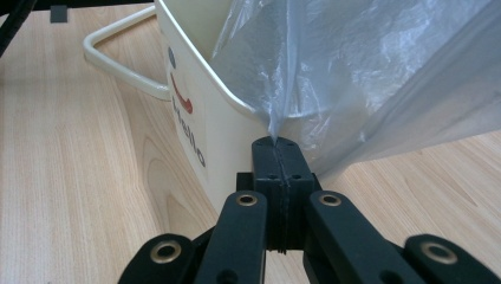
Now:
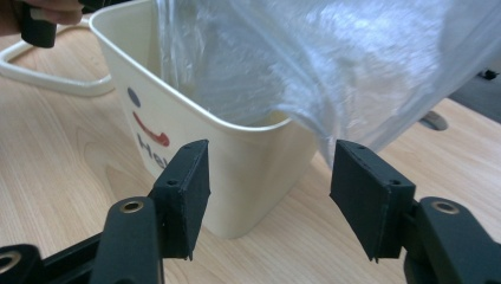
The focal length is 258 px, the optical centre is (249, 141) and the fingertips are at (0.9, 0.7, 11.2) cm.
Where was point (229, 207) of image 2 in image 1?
out of view
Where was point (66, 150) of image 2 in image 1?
[130, 164]
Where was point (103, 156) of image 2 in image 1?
[166, 181]
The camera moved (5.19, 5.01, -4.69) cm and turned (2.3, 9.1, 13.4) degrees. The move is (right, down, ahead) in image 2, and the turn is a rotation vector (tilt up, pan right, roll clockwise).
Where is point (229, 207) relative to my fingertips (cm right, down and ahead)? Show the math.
Match in image 1: out of view, so can't triangulate
Estimated depth ≈ 18.8 cm
Right of the camera = (x − centre x) × depth ÷ focal length = (229 − 249) × 18.8 ÷ 258 = -1.5 cm
Down from the camera = (y − centre y) × depth ÷ focal length = (207 − 141) × 18.8 ÷ 258 = 4.8 cm
From the fingertips = (right, down, depth) − fingertips = (-1.5, 4.8, 18.8) − (0.9, 0.7, 11.2) = (-2.4, 4.1, 7.6) cm
Between the fingers? no
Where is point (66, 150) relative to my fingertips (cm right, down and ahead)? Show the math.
Match in image 1: (130, 164)
Lens distortion: small
With the camera's turn undone = (130, 164) rotated by (-2.3, -9.1, -13.4) degrees = (86, 212)
Parallax in y = 212 − 150 = 62 px
Pixels from centre = 212 − 141 = 71 px
Depth = (focal length × move down − pixels from centre × move ahead) ÷ parallax = (258 × 5.01 − 71 × (-4.69)) ÷ 62 = (1292.58 − (-332.99)) ÷ 62 = 1625.57 ÷ 62 = 26.2 cm
Right of the camera ≈ -18.8 cm
Down from the camera ≈ 0.9 cm
From the fingertips = (right, down, depth) − fingertips = (-18.8, 0.9, 26.2) − (0.9, 0.7, 11.2) = (-19.7, 0.2, 15.0) cm
Between the fingers? no
